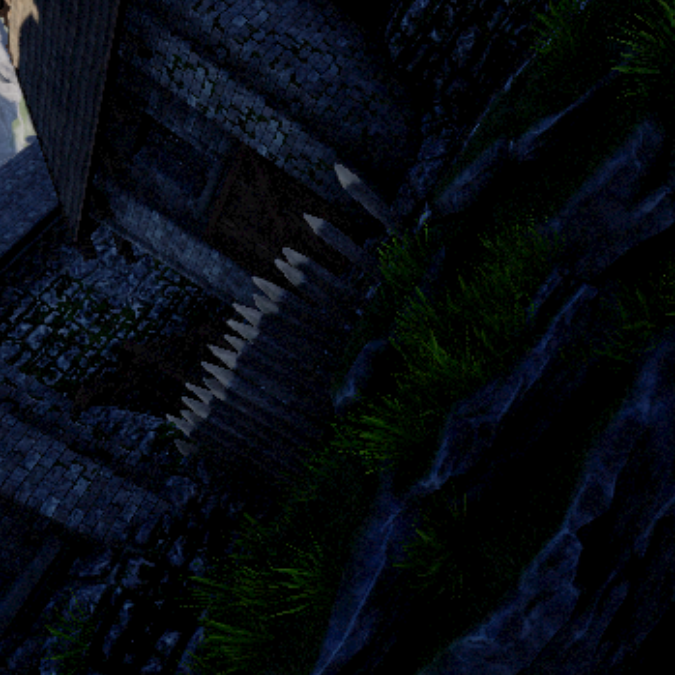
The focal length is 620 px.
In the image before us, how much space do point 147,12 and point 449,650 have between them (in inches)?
435

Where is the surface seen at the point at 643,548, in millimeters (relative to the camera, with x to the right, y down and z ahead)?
(2891, 2002, 5590)

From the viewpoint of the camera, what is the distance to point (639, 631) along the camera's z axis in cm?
579

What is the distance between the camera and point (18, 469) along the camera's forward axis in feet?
27.4

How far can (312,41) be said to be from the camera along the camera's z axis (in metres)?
12.2

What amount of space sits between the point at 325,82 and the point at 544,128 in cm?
524

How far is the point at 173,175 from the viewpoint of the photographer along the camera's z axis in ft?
45.0

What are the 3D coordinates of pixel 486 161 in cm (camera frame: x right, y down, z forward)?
(195, -223, 843)

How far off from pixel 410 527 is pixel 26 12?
1332 cm

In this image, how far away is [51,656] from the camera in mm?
7109

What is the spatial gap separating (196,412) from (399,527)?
450 centimetres

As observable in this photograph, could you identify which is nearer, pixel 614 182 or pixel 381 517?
pixel 381 517

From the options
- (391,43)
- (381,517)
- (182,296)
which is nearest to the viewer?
(381,517)

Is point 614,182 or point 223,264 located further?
point 223,264

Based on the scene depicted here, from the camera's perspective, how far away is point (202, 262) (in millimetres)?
14702

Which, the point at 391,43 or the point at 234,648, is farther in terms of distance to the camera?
the point at 391,43

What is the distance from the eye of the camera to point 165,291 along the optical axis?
1059 inches

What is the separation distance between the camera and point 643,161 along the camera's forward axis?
661 centimetres

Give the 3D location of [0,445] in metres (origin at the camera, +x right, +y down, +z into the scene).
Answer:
(-4.61, 1.52, 8.42)

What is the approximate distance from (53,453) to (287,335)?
3.73 metres

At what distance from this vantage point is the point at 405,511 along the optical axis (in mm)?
6068

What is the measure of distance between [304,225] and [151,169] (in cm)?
344

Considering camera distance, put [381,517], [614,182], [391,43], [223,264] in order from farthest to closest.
[223,264] → [391,43] → [614,182] → [381,517]
